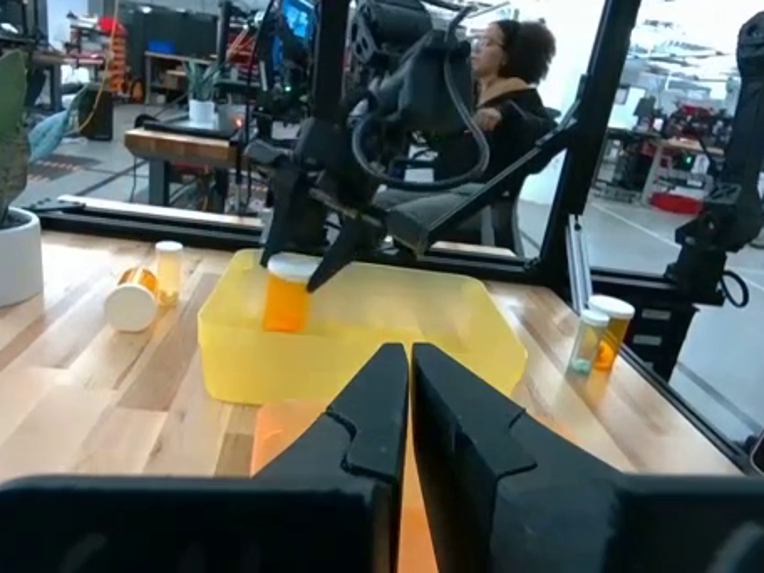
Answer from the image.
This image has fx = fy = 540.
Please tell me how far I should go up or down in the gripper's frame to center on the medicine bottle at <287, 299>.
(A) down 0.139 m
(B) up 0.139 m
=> (A) down 0.139 m
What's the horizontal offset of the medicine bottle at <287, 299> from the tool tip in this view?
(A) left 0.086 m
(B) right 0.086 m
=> (A) left 0.086 m
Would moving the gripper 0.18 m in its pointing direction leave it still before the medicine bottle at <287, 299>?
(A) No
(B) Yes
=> (B) Yes
